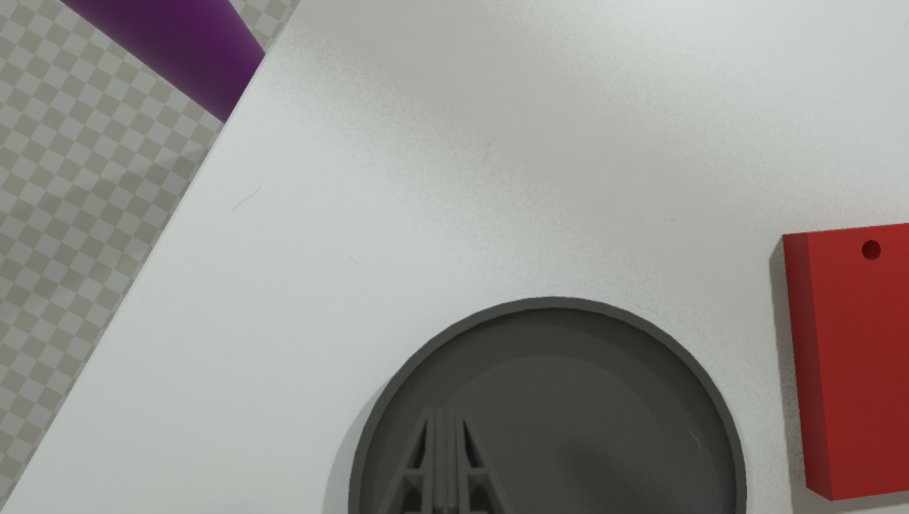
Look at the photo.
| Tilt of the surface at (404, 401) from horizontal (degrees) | 30° |
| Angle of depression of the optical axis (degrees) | 85° |
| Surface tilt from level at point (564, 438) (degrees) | 0° |
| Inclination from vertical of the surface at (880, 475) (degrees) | 90° |
